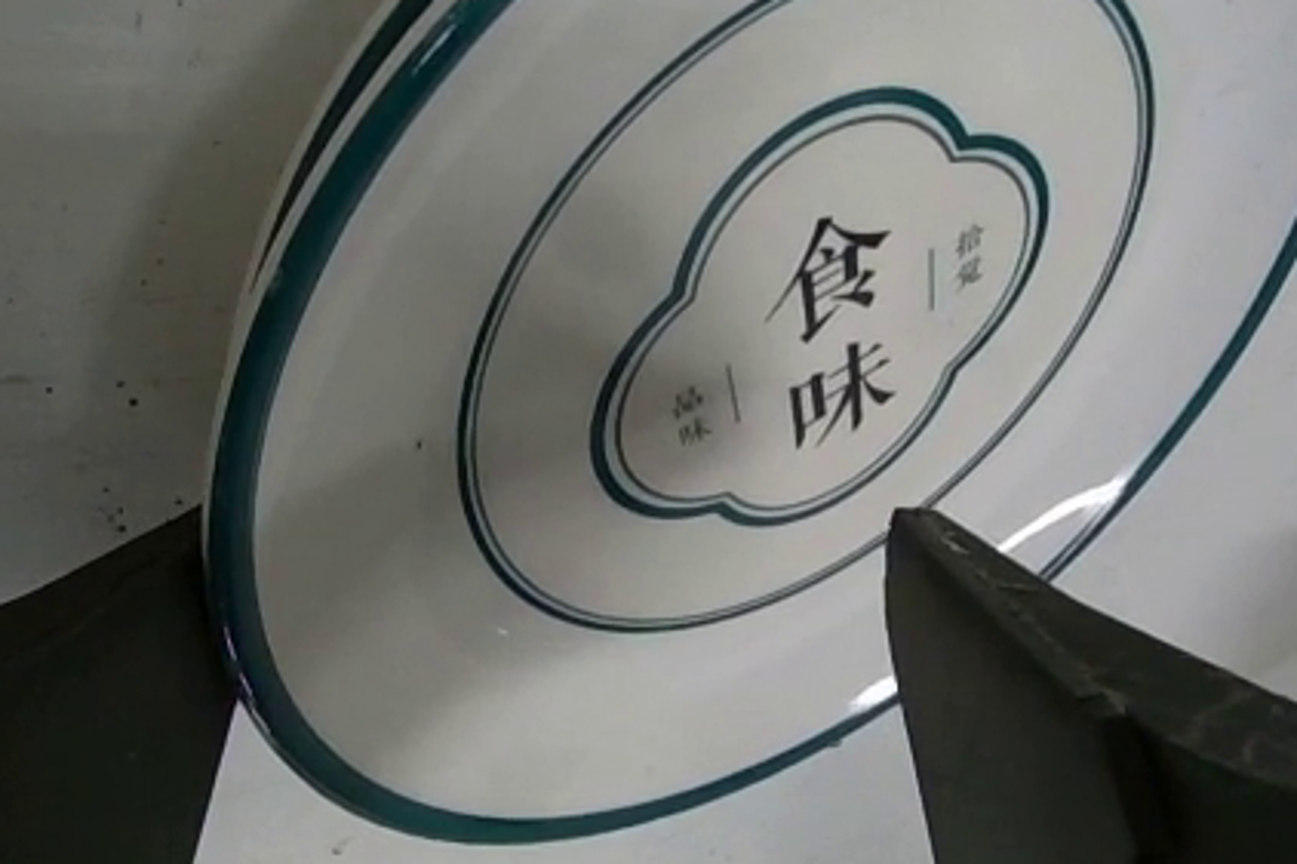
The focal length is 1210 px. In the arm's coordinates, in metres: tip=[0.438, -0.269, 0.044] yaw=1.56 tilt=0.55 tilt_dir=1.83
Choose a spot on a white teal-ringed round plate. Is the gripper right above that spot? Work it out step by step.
White teal-ringed round plate: pixel (868, 161)
Where the gripper would land: (527, 477)
Offset right in the image ≈ 0.050 m
Offset up in the image ≈ 0.033 m
Image right, in the arm's axes = (cos(yaw), sin(yaw)) = (cos(1.56), sin(1.56)) = (0.011, 1.000)
Image up, in the arm's axes = (-sin(yaw), cos(yaw)) = (-1.000, 0.011)
Move = offset right × image right + offset up × image up = 0.050 × (0.011, 1.000) + 0.033 × (-1.000, 0.011) = (-0.032, 0.050) m
New position = tip + move = (0.438, -0.269) + (-0.032, 0.050) = (0.406, -0.219) m
Distance to move = √((-0.032)² + 0.050²) = 0.059 m
Lined up (within 0.02 m)? 0.059 ≥ 0.02, so no
